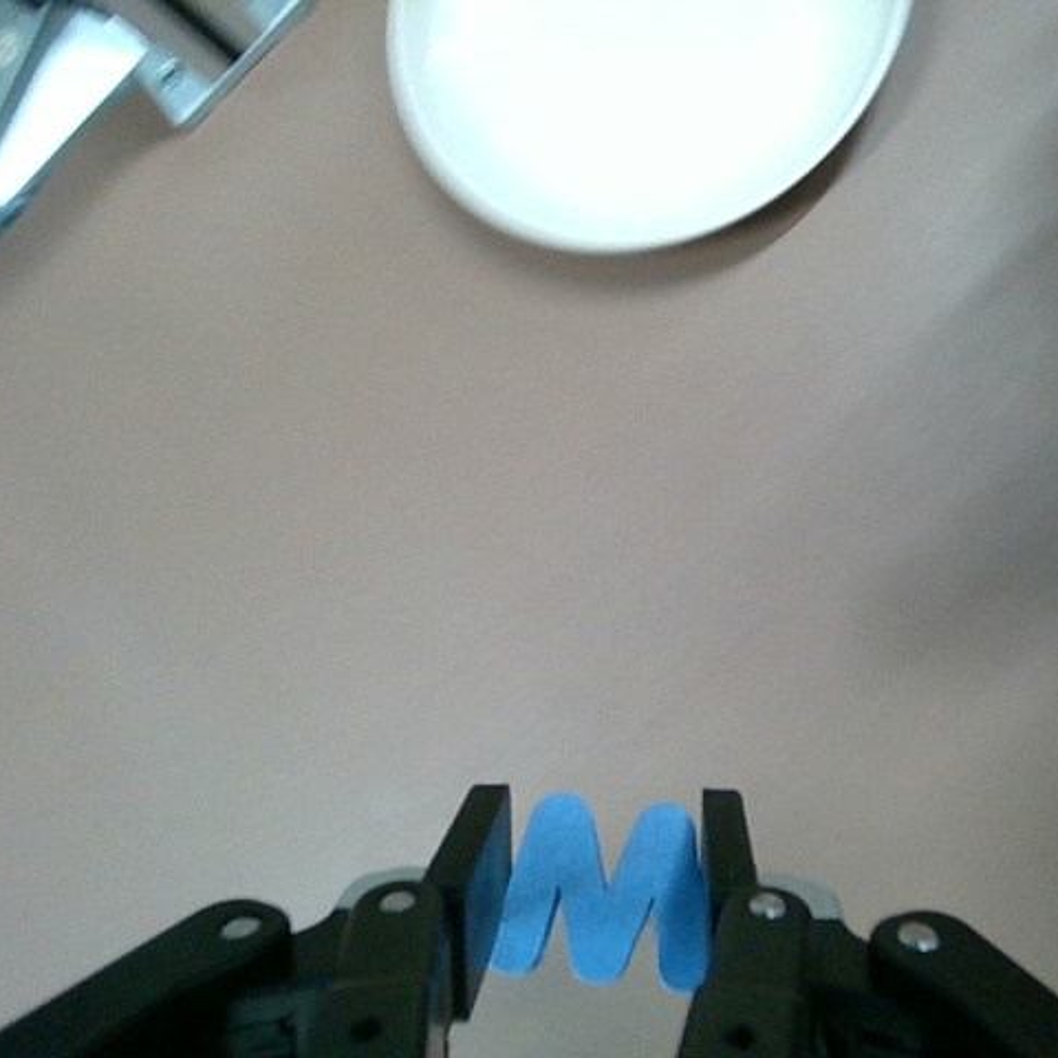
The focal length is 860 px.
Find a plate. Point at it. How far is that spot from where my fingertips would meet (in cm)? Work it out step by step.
Where the fingertips would meet: pixel (603, 861), depth ≈ 16.4 cm
Plate: pixel (598, 126), depth ≈ 33.8 cm
Ahead = object depth - fingertip depth = 33.8 - 16.4 = 17.4 cm
Right of the fingertips ≈ -1.3 cm
Down from the fingertips ≈ -22.6 cm
Straight-line distance = √(ahead² + right² + down²) = √(17.4² + (-1.3)² + (-22.6)²) = 28.6 cm
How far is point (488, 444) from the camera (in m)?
0.345
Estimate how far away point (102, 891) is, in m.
0.373
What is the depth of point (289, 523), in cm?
36.2
